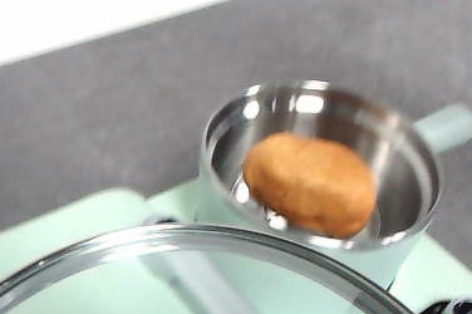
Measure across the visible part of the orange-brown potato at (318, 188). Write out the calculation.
True size ≈ 9.2 cm
Edge pixels: (242, 171), (377, 202)
Size in the image = sqrt((377 - 242)^2 + (202 - 171)^2) = 139 px
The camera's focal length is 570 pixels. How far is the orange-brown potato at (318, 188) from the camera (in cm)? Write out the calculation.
Distance from the camera = focal length * true size / size in the image = 570 * 9.2 / 139 = 37.7 cm
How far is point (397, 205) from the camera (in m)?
0.402
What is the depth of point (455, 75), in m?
0.708
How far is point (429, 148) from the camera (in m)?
0.393
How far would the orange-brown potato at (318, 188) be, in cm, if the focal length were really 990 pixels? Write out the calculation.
Distance from the camera = focal length * true size / size in the image = 990 * 9.2 / 139 = 65.5 cm
